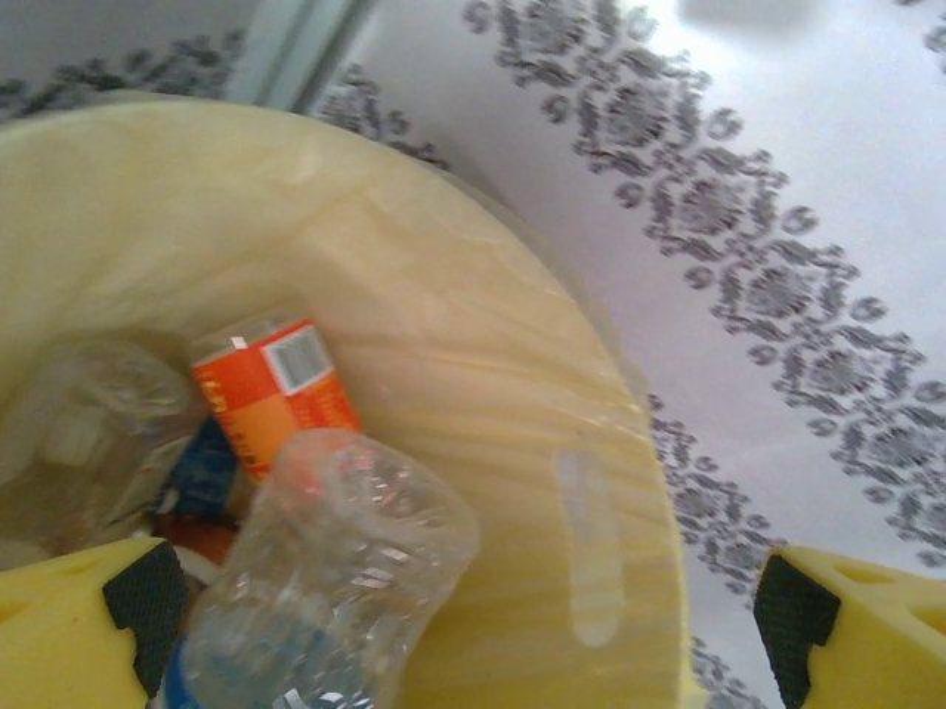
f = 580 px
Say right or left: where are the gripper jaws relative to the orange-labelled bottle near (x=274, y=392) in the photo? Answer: right
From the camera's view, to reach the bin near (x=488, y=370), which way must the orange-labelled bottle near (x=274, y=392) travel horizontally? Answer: right
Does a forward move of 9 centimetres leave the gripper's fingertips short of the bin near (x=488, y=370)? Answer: yes
